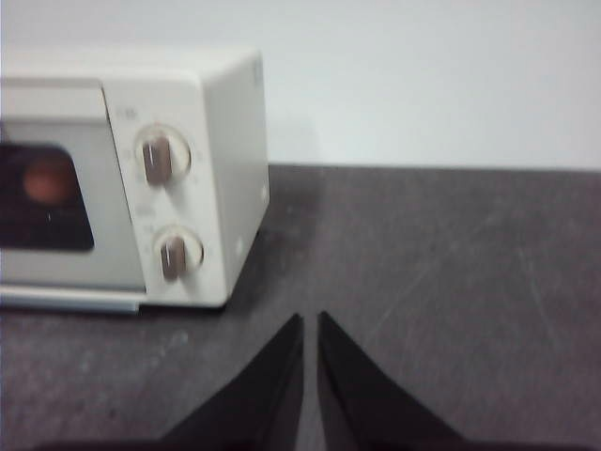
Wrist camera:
Could you estimate how far the oven at (216, 169) is from the camera? Tell me briefly.
I'd say 29.1 centimeters.

Determine whether the spot at (557, 411) is positioned at a distance of less than 39 centimeters from the camera.
Yep

If I'm looking through this camera, how far away is the spot at (227, 175)? Tell me briefly.
About 31.8 centimeters from the camera.

The spot at (131, 369) vs the spot at (340, 334): is the first one nearer the camera?
Nope

What's the range from the camera to the spot at (109, 414)? Tell me briefly.
Somewhere near 27.6 centimeters.

Need the closer of the spot at (188, 110) and the spot at (260, 111) to the camera. Tell me briefly.
The spot at (188, 110) is closest.

How far is the spot at (131, 369) from the oven at (216, 169)? Tell me briefly.
The distance is about 15.9 centimeters.

